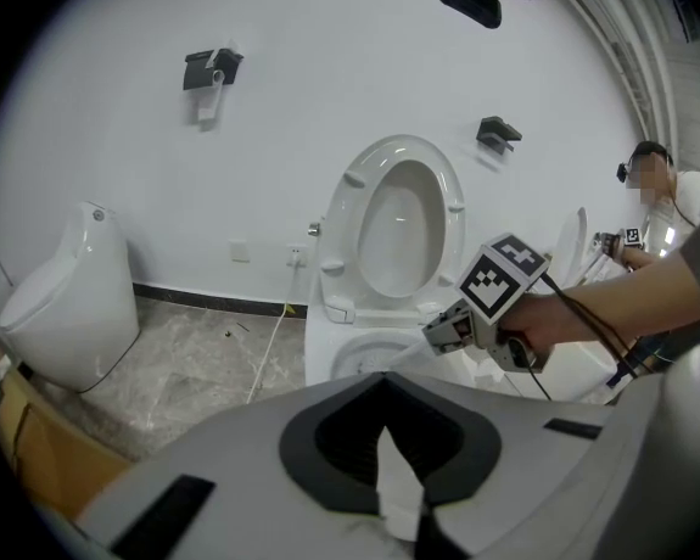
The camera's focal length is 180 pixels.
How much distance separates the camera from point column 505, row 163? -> About 56.6 cm.
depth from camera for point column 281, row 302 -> I'd say 85.2 cm.
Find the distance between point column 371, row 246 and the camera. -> I'd estimate 42.6 cm.
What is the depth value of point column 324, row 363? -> 33.3 cm, roughly.
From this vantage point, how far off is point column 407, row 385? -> Its depth is about 8.2 cm.
